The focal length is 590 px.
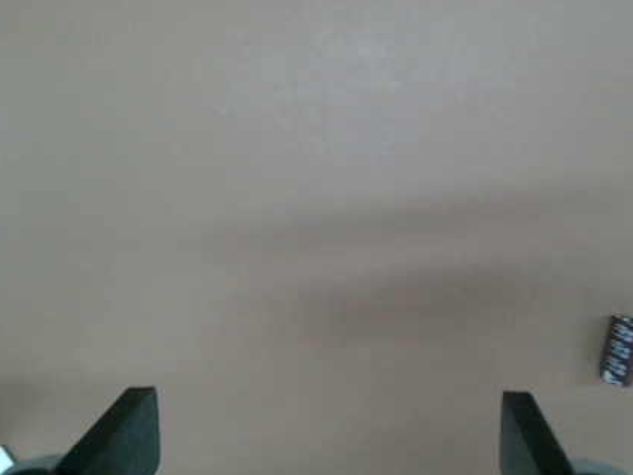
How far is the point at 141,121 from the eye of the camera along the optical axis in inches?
22.33

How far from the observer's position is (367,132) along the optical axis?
0.542 meters

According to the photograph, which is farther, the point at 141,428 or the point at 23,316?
the point at 23,316

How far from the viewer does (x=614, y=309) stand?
54.5cm

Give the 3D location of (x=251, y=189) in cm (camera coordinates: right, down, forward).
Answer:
(-6.1, -4.6, 56.6)

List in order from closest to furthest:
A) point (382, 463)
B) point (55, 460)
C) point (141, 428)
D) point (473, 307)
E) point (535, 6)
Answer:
point (141, 428) → point (535, 6) → point (473, 307) → point (382, 463) → point (55, 460)

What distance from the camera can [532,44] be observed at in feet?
1.670

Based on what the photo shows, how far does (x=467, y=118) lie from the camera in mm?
529

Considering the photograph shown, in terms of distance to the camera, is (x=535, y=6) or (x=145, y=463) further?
(x=535, y=6)

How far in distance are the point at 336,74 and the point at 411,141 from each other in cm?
9.4

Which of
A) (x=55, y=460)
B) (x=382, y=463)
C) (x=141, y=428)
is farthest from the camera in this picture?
(x=55, y=460)

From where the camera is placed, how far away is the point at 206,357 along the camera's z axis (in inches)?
23.73

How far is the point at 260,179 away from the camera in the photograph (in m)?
0.563

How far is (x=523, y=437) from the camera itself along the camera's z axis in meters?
0.125

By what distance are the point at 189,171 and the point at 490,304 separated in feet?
1.037

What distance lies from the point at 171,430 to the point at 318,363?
0.166m

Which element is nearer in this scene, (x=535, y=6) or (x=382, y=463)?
(x=535, y=6)

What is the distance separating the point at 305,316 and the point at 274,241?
0.264 ft

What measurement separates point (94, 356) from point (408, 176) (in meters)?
0.361

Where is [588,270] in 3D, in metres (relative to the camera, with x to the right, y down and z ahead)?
(0.260, 0.032, 0.540)

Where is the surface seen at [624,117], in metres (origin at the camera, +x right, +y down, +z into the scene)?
(0.286, -0.111, 0.510)

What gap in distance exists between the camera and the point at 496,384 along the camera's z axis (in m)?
0.572

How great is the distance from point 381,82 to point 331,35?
0.063 m
